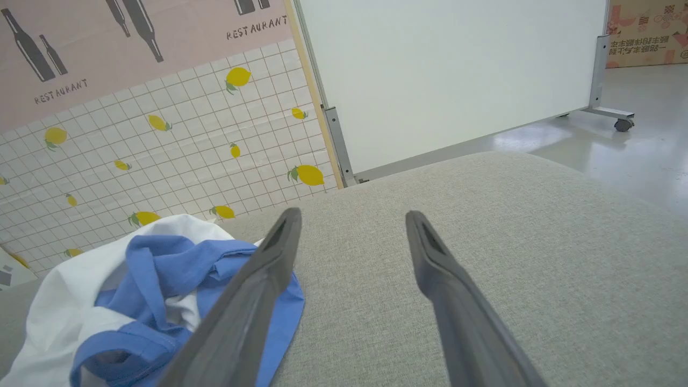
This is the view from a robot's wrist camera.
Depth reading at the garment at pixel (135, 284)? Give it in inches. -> 7.9 inches
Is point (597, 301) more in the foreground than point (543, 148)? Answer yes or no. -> yes
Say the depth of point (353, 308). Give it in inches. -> 8.4 inches
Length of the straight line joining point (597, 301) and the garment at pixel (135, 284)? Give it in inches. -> 13.8 inches
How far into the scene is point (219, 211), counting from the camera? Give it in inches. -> 37.2 inches
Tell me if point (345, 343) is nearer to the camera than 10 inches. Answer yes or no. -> yes
